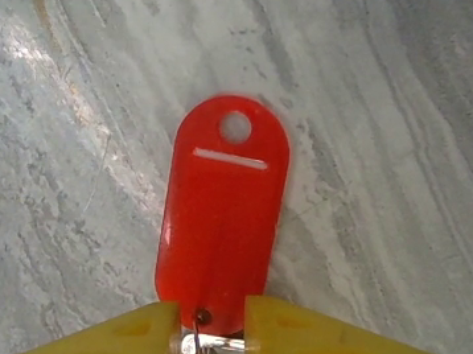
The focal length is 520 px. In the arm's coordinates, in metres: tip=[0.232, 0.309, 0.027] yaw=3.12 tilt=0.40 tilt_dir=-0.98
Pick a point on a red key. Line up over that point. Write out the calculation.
Red key: pixel (227, 168)
Spot straight below the gripper: (224, 300)
Gap right in the picture ≈ 0.001 m
Gap up in the picture ≈ 0.027 m
Picture right, in the arm's axes = (cos(yaw), sin(yaw)) = (cos(3.12), sin(3.12)) = (-1.000, 0.022)
Picture up, in the arm's axes = (-sin(yaw), cos(yaw)) = (-0.022, -1.000)
Move = gap right * picture right + gap up * picture up = 0.001 * (-1.000, 0.022) + 0.027 * (-0.022, -1.000) = (-0.002, -0.027) m
Goal = tip + move = (0.232, 0.309) + (-0.002, -0.027) = (0.230, 0.282) m
Length of the move = sqrt((-0.002)^2 + (-0.027)^2) = 0.027 m
Lined up to begin with (within 0.02 m)? 0.027 >= 0.02, so no
